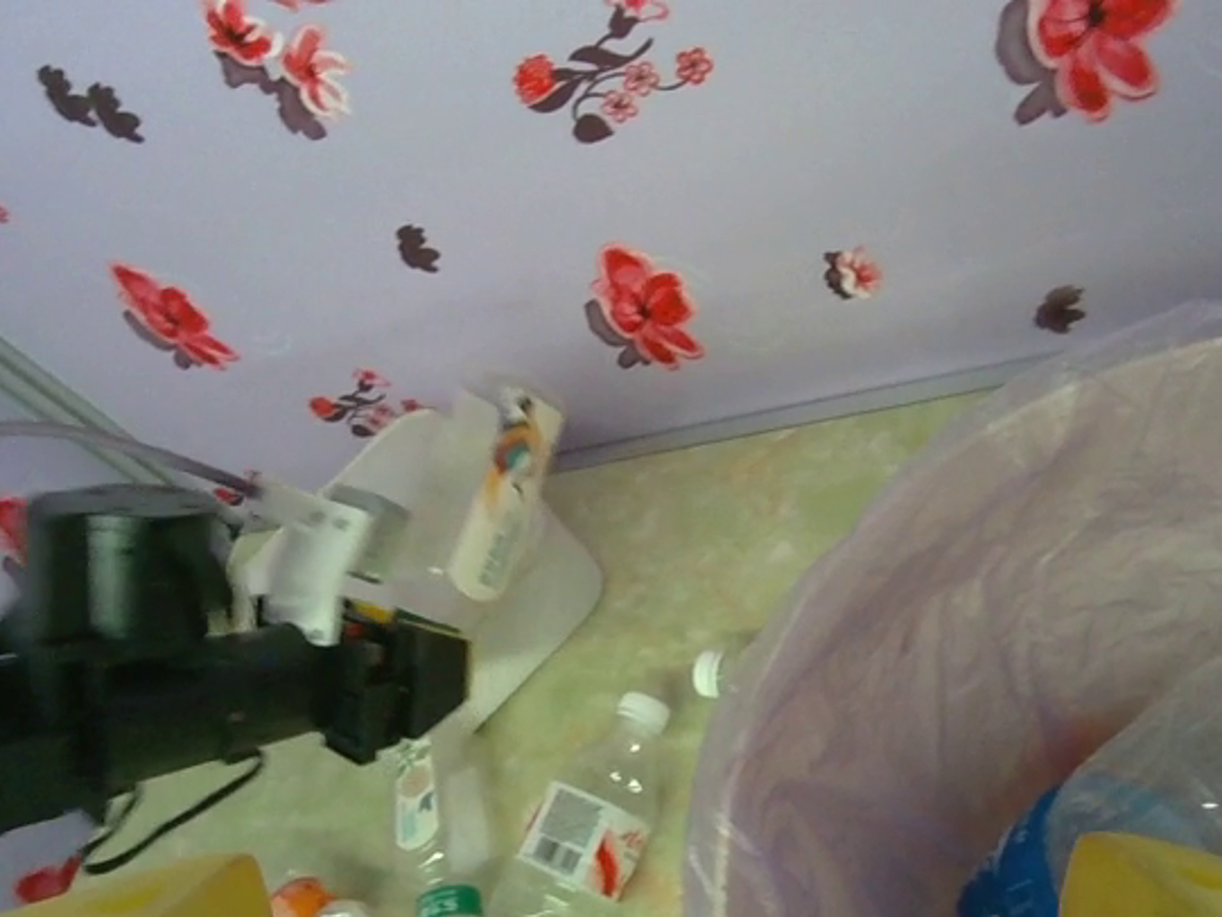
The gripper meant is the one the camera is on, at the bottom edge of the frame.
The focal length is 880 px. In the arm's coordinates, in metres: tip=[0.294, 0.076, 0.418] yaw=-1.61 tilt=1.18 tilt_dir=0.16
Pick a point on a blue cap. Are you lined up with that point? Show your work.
Blue cap: pixel (1026, 915)
Where the gripper would land if lowered vertically: below the image
Offset right in the image ≈ 0.020 m
Offset up in the image ≈ 0.053 m
Image right, in the arm's axes = (cos(yaw), sin(yaw)) = (cos(-1.61), sin(-1.61)) = (-0.039, -0.999)
Image up, in the arm's axes = (-sin(yaw), cos(yaw)) = (0.999, -0.039)
Move = offset right × image right + offset up × image up = 0.020 × (-0.039, -0.999) + 0.053 × (0.999, -0.039) = (0.052, -0.022) m
Goal = tip + move = (0.294, 0.076) + (0.052, -0.022) = (0.346, 0.054) m
Distance to move = √(0.052² + (-0.022)²) = 0.056 m
Lined up (within 0.02 m)? 0.056 ≥ 0.02, so no
